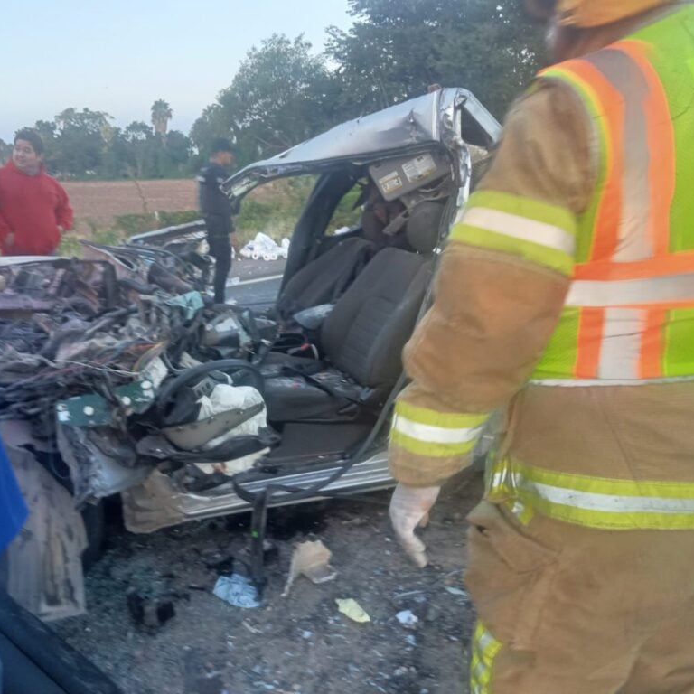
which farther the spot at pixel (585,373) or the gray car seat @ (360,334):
The gray car seat @ (360,334)
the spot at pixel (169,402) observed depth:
13.2 feet
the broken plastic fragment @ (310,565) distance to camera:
13.8 feet
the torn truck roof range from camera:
14.8 feet
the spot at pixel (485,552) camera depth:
8.9 feet
